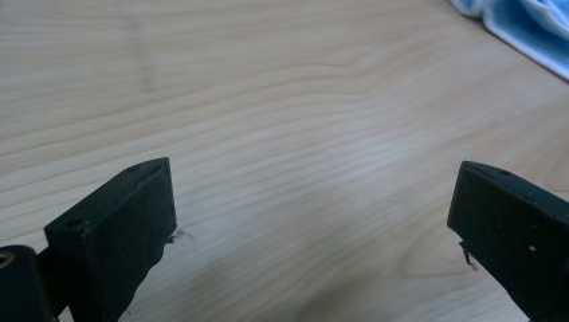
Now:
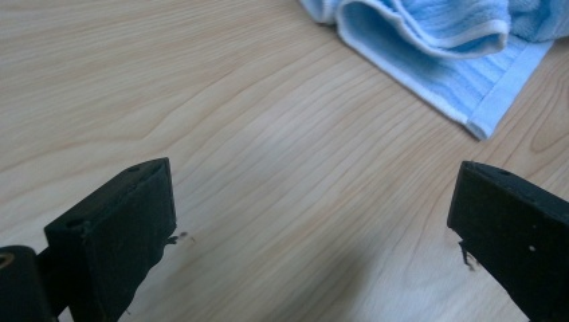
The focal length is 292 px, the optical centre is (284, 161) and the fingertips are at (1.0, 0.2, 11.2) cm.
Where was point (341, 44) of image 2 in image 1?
[484, 32]
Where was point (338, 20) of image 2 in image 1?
[485, 12]
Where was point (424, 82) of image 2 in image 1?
[561, 63]
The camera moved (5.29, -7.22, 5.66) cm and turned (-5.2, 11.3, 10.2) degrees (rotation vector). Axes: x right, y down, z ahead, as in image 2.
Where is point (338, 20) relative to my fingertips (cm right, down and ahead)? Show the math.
Match in image 1: (485, 12)
Lens distortion: small
Without the rotation = (485, 12) rotated by (5.2, -11.3, -10.2) degrees = (389, -33)
Parallax in y = -33 - 20 = -53 px
Pixels from centre = -33 - 161 = -194 px
Depth = (focal length · move down - pixels from centre · move ahead) / parallax = (292 · (-7.22) - (-194) · 5.66) / (-53) = (-2108.24 - (-1098.04)) / (-53) = -1010.2 / (-53) = 19.1 cm
Right of the camera = (x - centre x) · depth / focal length = (338 - 284) · 19.1 / 292 = 3.5 cm
Down from the camera = (y - centre y) · depth / focal length = (20 - 161) · 19.1 / 292 = -9.2 cm
Offset = (right, down, depth) - fingertips = (3.5, -9.2, 19.1) - (1.0, 0.2, 11.2) = (2.5, -9.4, 7.9) cm
Would the fingertips close on that exact spot? no
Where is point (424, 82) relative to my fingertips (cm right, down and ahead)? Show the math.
Match in image 1: (561, 63)
Lens distortion: small
Without the rotation = (561, 63) rotated by (5.2, -11.3, -10.2) degrees = (456, 10)
Parallax in y = 10 - 82 = -72 px
Pixels from centre = 10 - 161 = -151 px
Depth = (focal length · move down - pixels from centre · move ahead) / parallax = (292 · (-7.22) - (-151) · 5.66) / (-72) = (-2108.24 - (-854.66)) / (-72) = -1253.58 / (-72) = 17.4 cm
Right of the camera = (x - centre x) · depth / focal length = (424 - 284) · 17.4 / 292 = 8.3 cm
Down from the camera = (y - centre y) · depth / focal length = (82 - 161) · 17.4 / 292 = -4.7 cm
Offset = (right, down, depth) - fingertips = (8.3, -4.7, 17.4) - (1.0, 0.2, 11.2) = (7.3, -4.9, 6.2) cm
Would the fingertips close on that exact spot? no
